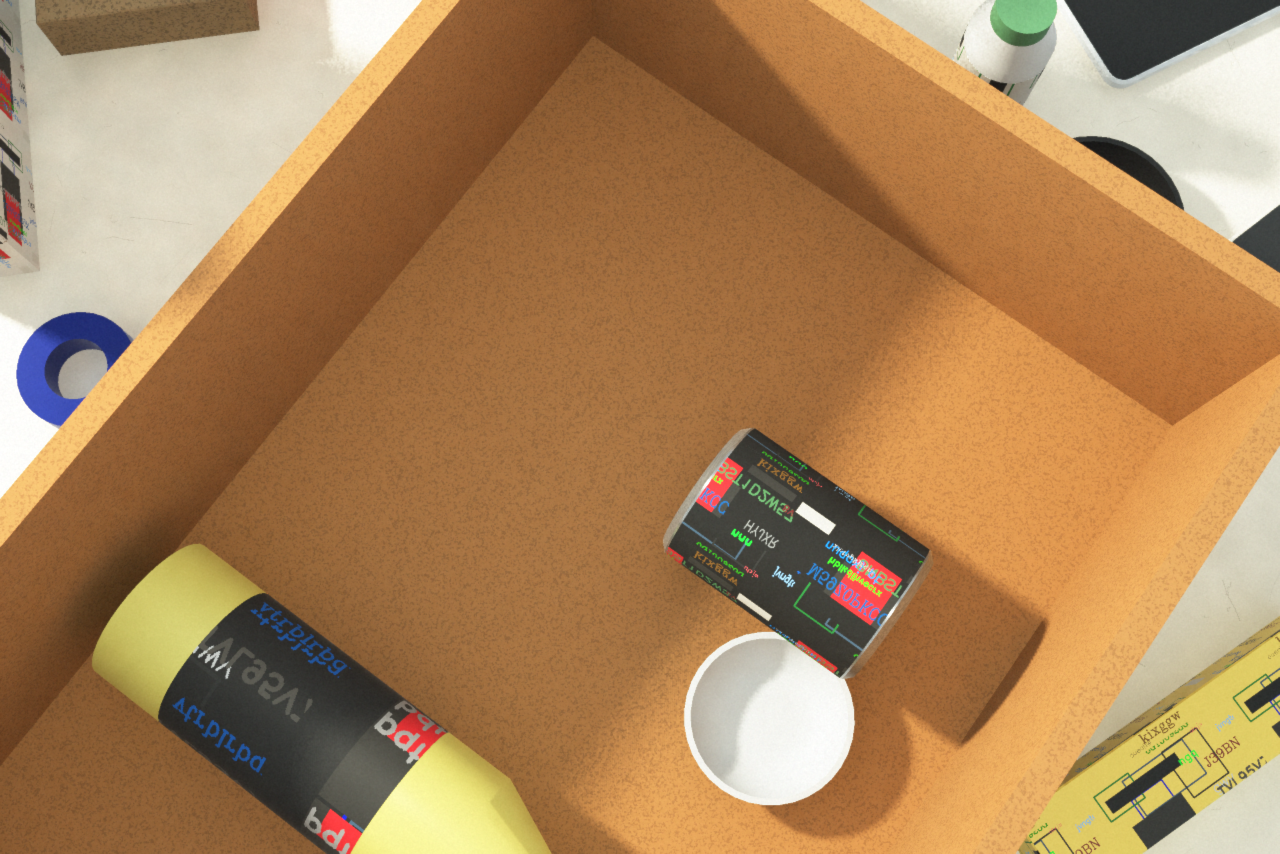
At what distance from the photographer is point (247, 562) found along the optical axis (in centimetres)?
75.9

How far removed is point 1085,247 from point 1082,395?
0.412 ft

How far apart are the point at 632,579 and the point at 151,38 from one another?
0.397 m

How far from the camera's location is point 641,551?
0.762 metres

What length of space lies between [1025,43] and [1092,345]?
0.505 feet

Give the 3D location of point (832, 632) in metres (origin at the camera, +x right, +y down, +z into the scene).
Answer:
(0.087, 0.093, 0.681)

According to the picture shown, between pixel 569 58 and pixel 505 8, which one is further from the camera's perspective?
pixel 569 58

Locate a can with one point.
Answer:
(797, 552)

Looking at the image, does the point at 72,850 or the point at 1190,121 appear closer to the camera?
the point at 72,850

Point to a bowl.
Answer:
(768, 720)

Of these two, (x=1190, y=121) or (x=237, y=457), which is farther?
(x=1190, y=121)

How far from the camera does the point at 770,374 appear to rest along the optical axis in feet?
2.571

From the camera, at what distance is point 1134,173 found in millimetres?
799

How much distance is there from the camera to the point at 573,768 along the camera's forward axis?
73.7cm

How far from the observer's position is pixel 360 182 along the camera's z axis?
26.66 inches

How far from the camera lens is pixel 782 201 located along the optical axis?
0.806 metres

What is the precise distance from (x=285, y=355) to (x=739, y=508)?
232 millimetres

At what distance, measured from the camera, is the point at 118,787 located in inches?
28.88

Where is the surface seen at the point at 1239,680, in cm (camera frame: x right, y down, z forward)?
(28.4, 12.0, 71.2)
